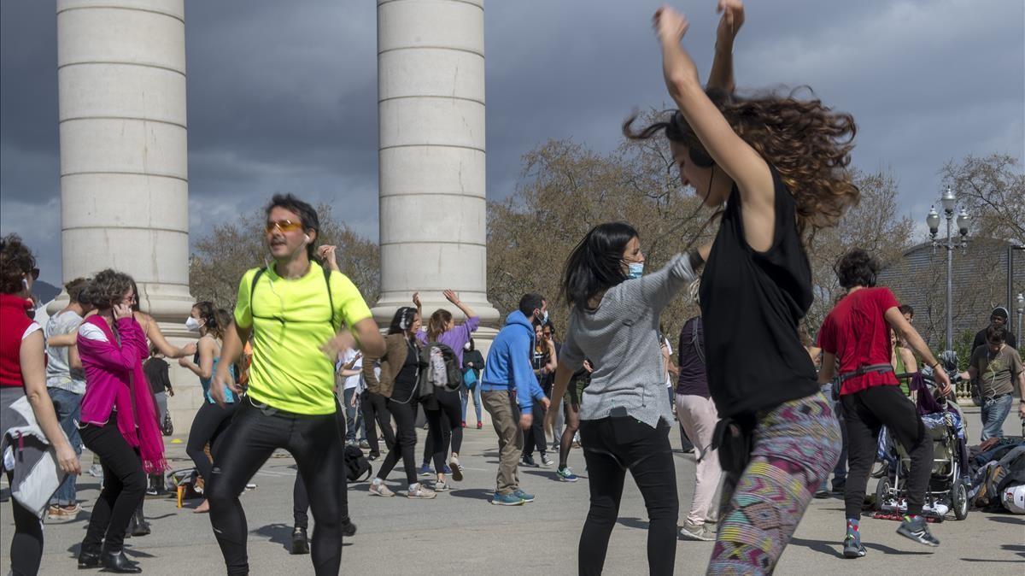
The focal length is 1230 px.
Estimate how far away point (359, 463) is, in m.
11.61
